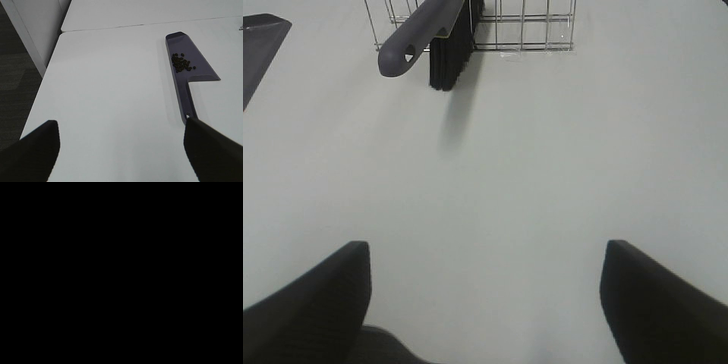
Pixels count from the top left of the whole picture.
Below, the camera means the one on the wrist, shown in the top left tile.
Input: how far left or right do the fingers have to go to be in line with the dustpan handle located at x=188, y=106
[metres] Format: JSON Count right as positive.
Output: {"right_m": 0.156}
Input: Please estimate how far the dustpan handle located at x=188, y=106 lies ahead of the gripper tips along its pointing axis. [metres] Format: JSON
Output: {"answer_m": 0.270}
